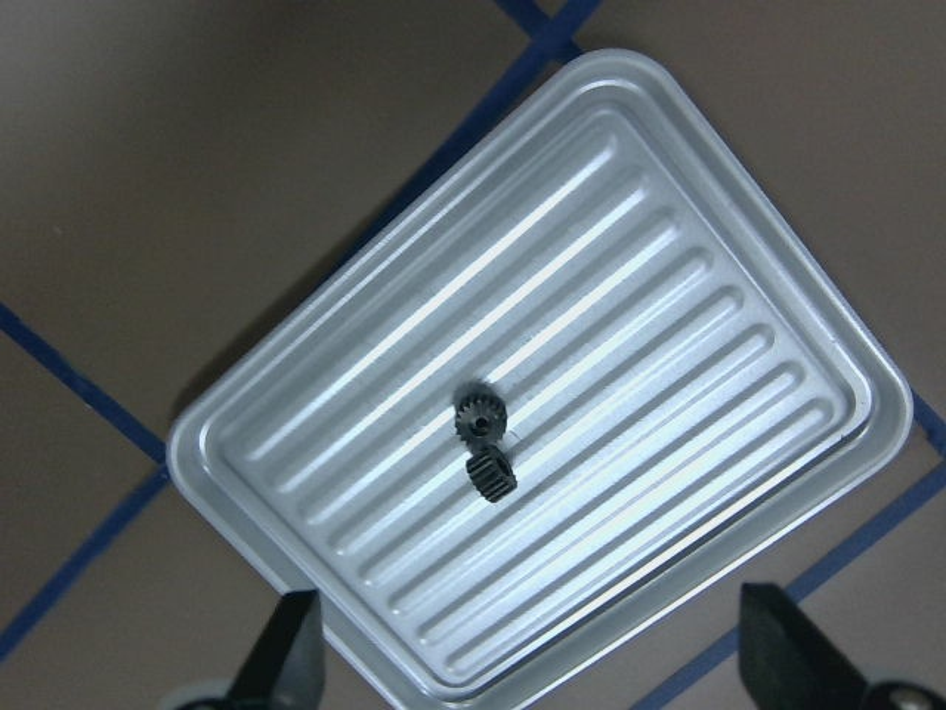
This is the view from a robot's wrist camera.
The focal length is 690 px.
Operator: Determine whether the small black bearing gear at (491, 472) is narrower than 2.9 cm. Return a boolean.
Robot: True
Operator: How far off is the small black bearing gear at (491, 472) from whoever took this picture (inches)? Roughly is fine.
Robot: Roughly 11 in from the viewpoint.
